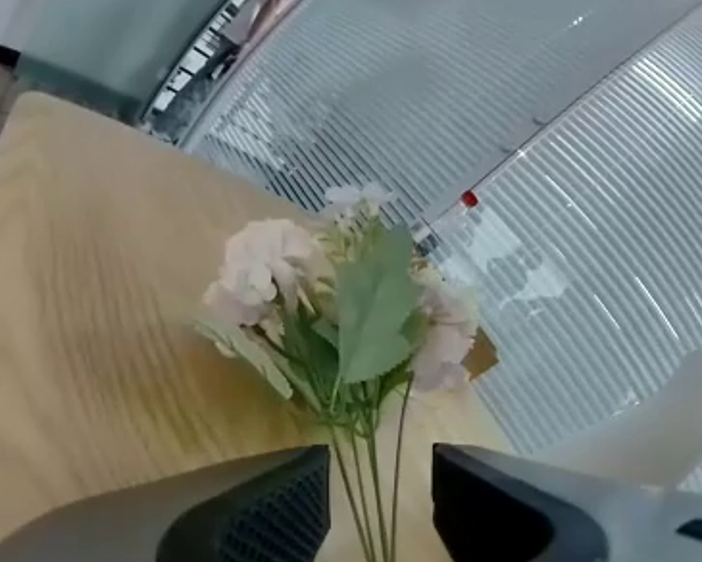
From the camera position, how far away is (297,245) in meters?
0.122

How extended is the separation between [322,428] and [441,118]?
712mm

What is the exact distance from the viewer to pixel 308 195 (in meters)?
0.822

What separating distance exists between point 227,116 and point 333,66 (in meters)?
0.529

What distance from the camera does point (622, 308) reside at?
420 mm

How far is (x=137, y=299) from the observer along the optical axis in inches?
5.41

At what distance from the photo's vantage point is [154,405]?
0.358ft

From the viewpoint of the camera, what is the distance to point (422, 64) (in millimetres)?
676

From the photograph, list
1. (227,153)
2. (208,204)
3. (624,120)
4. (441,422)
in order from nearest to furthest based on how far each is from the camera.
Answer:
(208,204) → (441,422) → (624,120) → (227,153)

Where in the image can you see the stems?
(374, 541)

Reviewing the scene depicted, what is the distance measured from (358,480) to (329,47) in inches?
45.42

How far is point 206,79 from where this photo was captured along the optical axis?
55.34 inches

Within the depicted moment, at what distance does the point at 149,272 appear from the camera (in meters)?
0.155

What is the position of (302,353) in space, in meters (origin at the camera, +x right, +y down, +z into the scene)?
(-0.024, 0.035, 0.140)

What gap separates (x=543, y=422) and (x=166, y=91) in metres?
2.629

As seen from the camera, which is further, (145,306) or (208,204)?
(208,204)

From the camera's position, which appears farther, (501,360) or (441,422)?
(501,360)

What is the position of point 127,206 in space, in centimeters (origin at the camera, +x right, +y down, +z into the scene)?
(-15.0, -5.2, 17.2)
